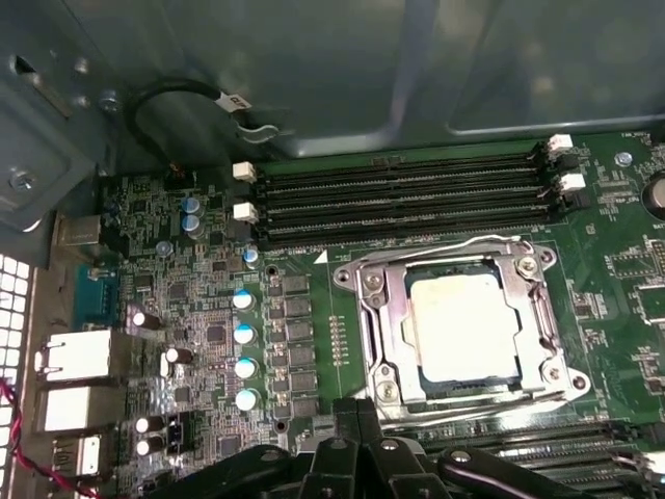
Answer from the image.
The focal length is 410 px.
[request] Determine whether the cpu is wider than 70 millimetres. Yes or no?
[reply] no
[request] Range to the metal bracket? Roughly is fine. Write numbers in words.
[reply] one hundred seventy-four millimetres
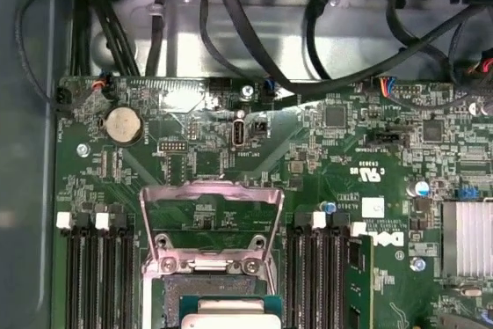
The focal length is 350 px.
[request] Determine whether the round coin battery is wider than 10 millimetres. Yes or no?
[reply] yes
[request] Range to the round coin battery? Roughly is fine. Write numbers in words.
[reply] one hundred ninety-six millimetres
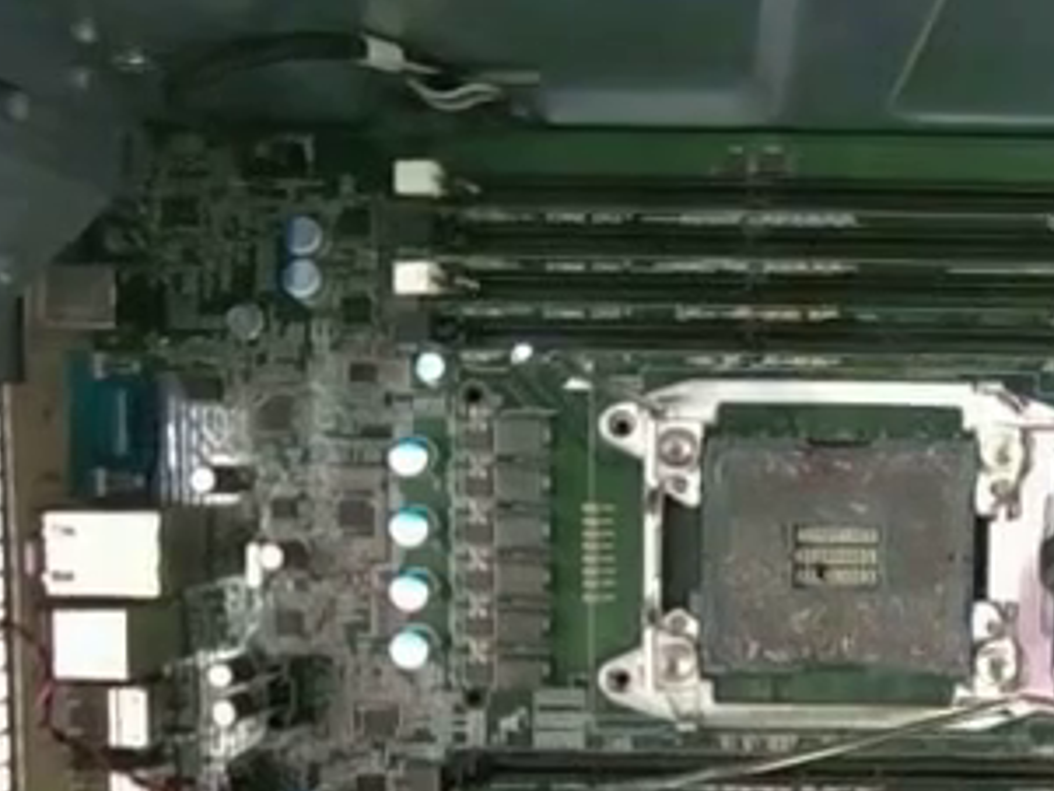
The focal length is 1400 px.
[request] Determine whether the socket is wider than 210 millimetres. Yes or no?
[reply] no
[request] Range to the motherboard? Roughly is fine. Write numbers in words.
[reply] three hundred two millimetres
